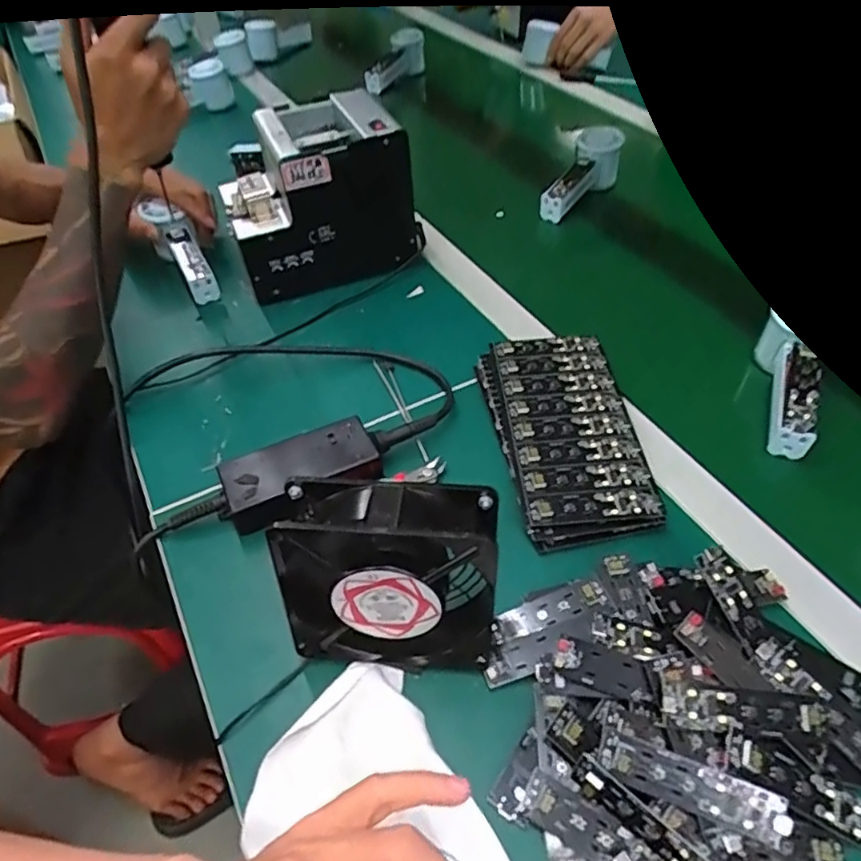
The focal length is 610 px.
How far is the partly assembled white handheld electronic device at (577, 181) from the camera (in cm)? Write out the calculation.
Edges: (616, 127), (556, 224)
Actual size: about 14.0 cm
Size in the image = sqrt((616 - 556)^2 + (224 - 127)^2) = 114 px
Depth = focal length * actual size / size in the image = 610 * 14.0 / 114 = 74.9 cm
